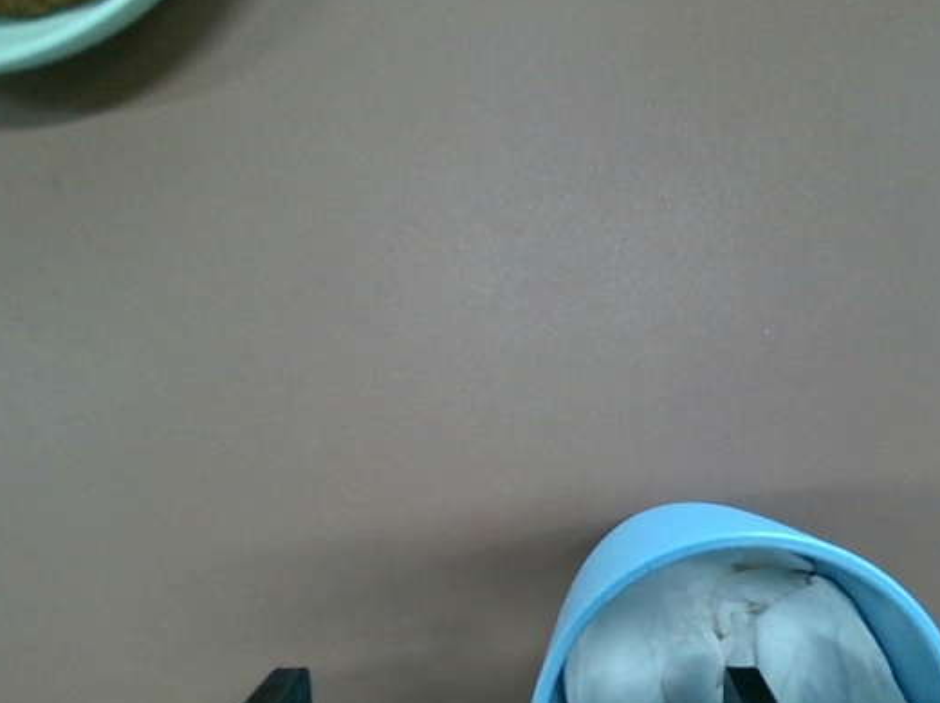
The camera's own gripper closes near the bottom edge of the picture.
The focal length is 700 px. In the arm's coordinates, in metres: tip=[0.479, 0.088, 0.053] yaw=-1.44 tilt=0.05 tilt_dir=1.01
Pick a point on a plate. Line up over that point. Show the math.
Plate: at (13, 42)
Going straight down, the gripper lands at: (537, 601)
Gap right in the picture ≈ -0.147 m
Gap up in the picture ≈ 0.172 m
Picture right, in the arm's axes = (cos(yaw), sin(yaw)) = (cos(-1.44), sin(-1.44)) = (0.130, -0.991)
Picture up, in the arm's axes = (-sin(yaw), cos(yaw)) = (0.991, 0.130)
Move = gap right × picture right + gap up × picture up = -0.147 × (0.130, -0.991) + 0.172 × (0.991, 0.130) = (0.151, 0.168) m
Goal = tip + move = (0.479, 0.088) + (0.151, 0.168) = (0.630, 0.256) m
Distance to move = √(0.151² + 0.168²) = 0.226 m
Already lined up (within 0.02 m)? 0.226 ≥ 0.02, so no
